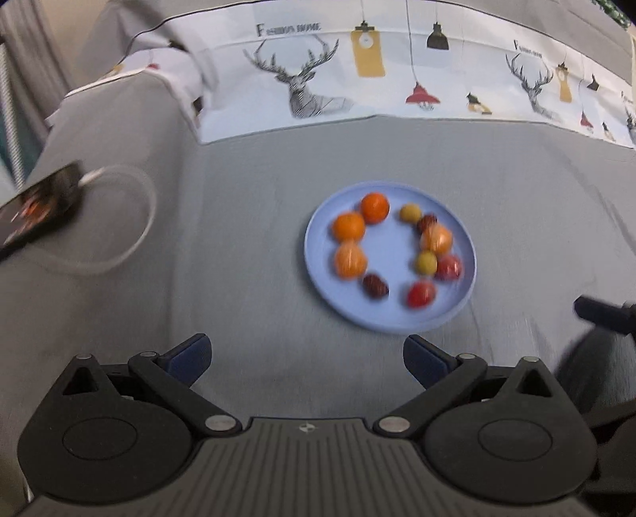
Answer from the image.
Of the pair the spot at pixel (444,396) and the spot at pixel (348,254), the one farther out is the spot at pixel (348,254).
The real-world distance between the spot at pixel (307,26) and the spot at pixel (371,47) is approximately 0.137 metres.
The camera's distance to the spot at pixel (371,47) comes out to 0.474 metres.
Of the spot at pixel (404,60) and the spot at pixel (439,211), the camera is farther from the spot at pixel (404,60).
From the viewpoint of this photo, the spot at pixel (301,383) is 0.267 metres away.
